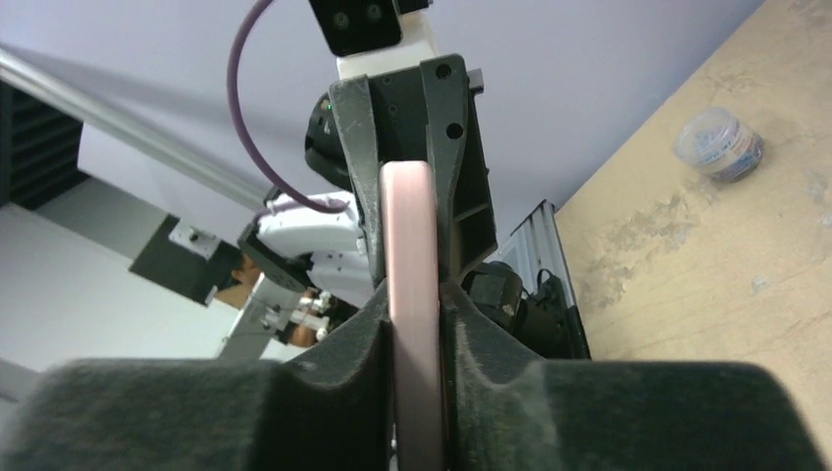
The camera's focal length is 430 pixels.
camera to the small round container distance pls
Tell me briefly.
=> The estimated depth of the small round container from the camera is 398 mm.
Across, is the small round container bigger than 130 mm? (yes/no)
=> no
